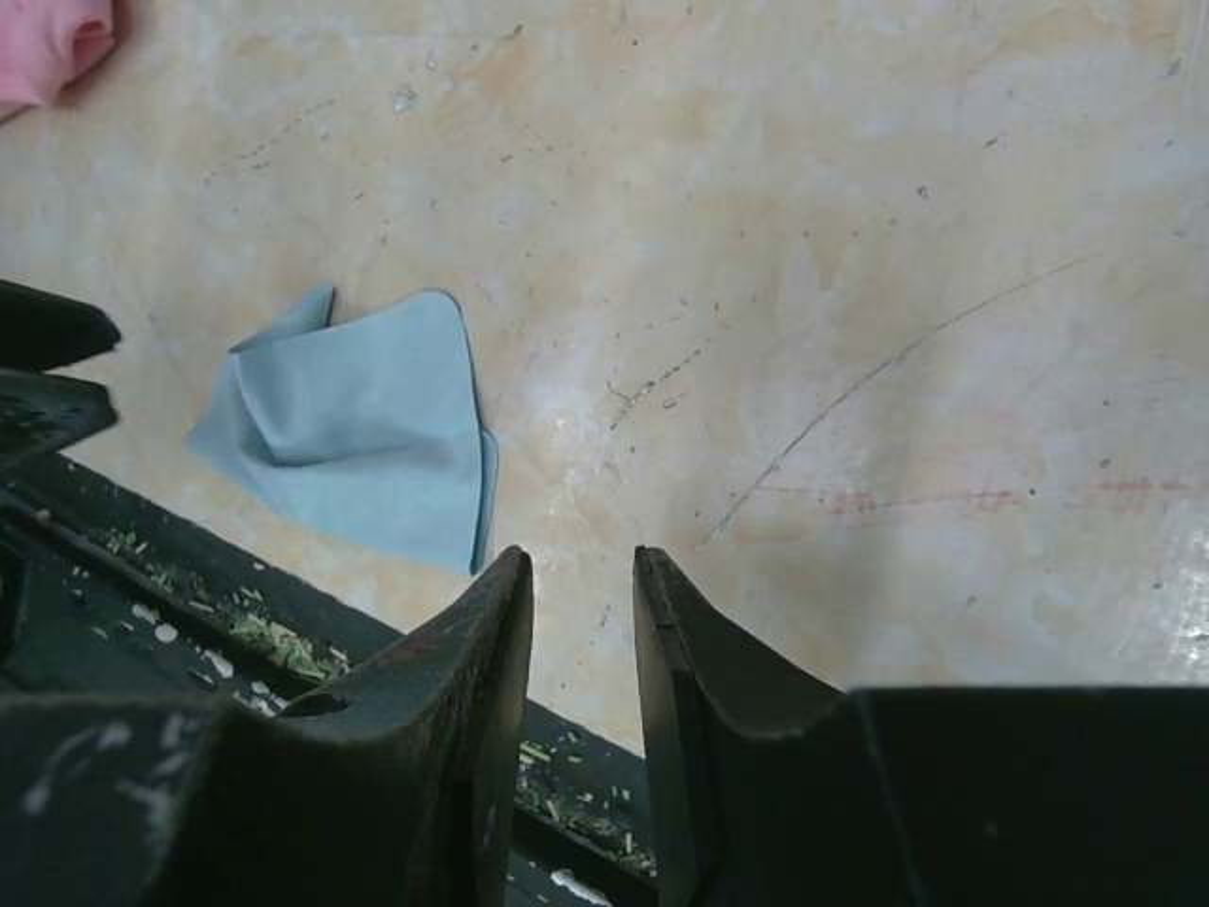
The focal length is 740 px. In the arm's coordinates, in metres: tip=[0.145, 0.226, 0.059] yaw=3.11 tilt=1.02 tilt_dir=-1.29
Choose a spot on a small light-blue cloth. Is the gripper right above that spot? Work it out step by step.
Small light-blue cloth: pixel (346, 426)
Going straight down, the gripper lands at: (676, 549)
Gap right in the picture ≈ -0.114 m
Gap up in the picture ≈ 0.038 m
Picture right, in the arm's axes = (cos(yaw), sin(yaw)) = (cos(3.11), sin(3.11)) = (-1.000, 0.032)
Picture up, in the arm's axes = (-sin(yaw), cos(yaw)) = (-0.032, -1.000)
Move = gap right * picture right + gap up * picture up = -0.114 * (-1.000, 0.032) + 0.038 * (-0.032, -1.000) = (0.113, -0.042) m
Goal = tip + move = (0.145, 0.226) + (0.113, -0.042) = (0.258, 0.184) m
Distance to move = sqrt(0.113^2 + (-0.042)^2) = 0.121 m
Lined up (within 0.02 m)? 0.121 >= 0.02, so no
